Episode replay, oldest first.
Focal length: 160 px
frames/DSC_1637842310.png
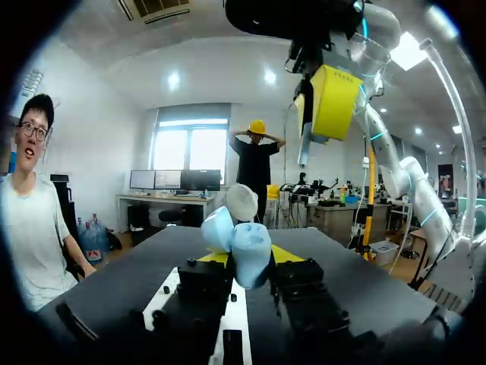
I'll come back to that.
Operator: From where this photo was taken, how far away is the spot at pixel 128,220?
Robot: 224 cm
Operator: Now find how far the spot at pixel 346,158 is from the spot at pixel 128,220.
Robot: 438 cm
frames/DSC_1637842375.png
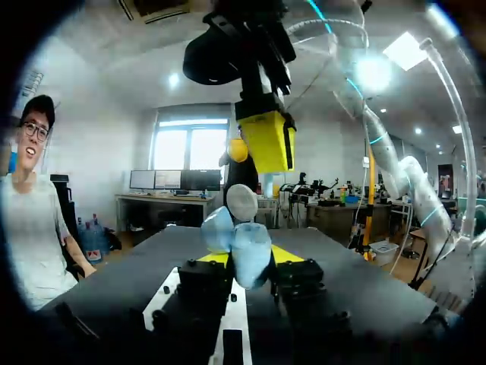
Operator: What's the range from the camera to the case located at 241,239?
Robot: 10 cm
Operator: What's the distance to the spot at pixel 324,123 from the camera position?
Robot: 279 cm
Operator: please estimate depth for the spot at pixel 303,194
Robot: 179 cm
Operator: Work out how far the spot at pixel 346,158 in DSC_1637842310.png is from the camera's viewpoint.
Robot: 279 cm
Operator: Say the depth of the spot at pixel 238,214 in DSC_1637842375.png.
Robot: 139 cm
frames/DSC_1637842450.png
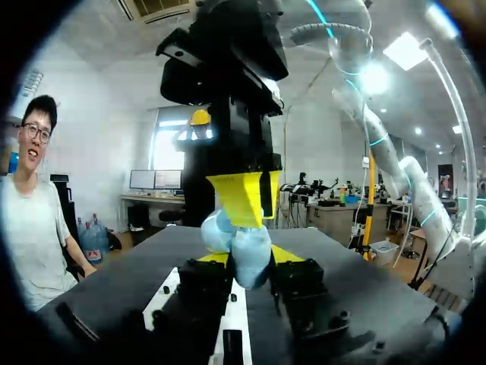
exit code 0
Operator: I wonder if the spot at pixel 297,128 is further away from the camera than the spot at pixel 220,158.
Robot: yes
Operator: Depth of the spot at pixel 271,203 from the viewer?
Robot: 11 cm
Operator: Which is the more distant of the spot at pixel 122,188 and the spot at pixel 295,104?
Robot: the spot at pixel 295,104
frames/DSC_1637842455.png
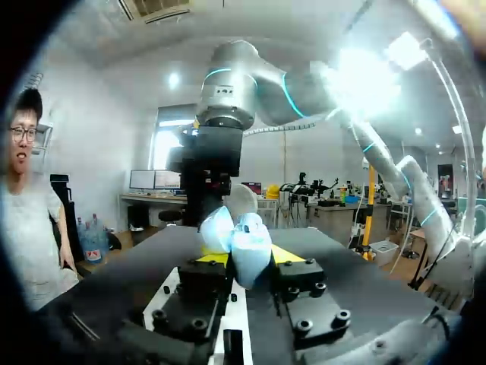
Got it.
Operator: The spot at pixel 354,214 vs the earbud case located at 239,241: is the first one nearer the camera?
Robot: no
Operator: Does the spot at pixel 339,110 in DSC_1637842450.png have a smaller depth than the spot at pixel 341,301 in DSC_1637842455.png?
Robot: no
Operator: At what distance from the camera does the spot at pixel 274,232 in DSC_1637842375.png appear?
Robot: 65 cm
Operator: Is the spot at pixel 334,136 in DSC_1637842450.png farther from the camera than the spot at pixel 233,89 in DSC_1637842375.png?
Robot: yes
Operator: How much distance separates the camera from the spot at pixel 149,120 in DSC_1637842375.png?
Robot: 263 cm
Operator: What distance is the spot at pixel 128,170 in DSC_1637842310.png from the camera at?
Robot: 227 cm
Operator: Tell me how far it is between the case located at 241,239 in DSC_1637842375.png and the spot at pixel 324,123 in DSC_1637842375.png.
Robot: 333 cm
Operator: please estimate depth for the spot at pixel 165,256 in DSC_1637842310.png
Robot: 37 cm
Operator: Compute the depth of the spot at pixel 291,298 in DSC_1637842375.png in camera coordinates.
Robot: 6 cm
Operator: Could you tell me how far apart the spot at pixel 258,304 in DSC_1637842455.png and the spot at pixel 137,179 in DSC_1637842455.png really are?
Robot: 288 cm
